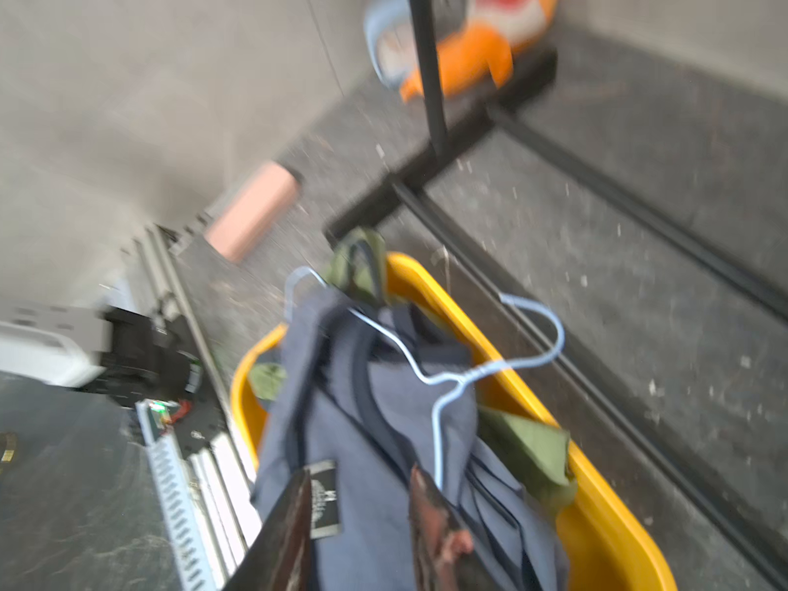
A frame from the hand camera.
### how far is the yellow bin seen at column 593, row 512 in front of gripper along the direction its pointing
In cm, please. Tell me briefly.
Close to 10.3 centimetres.

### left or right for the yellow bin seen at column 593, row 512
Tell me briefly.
Looks like right.

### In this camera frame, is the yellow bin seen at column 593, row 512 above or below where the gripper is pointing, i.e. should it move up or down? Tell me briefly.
Down, as the camera sees it.

